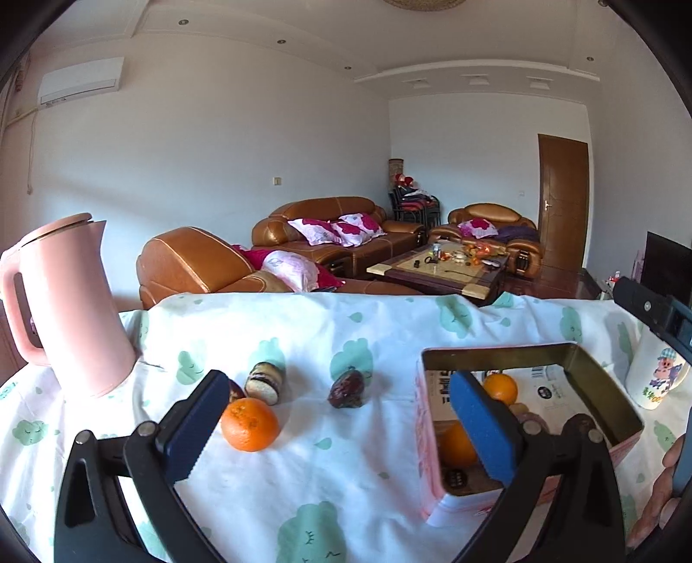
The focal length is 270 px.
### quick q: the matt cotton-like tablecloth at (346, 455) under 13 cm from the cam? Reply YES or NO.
NO

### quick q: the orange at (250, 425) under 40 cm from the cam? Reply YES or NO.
YES

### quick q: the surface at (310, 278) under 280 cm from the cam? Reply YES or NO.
YES

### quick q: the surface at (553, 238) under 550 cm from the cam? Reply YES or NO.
YES

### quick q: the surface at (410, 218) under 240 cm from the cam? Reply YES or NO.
NO

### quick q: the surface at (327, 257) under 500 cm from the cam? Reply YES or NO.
YES

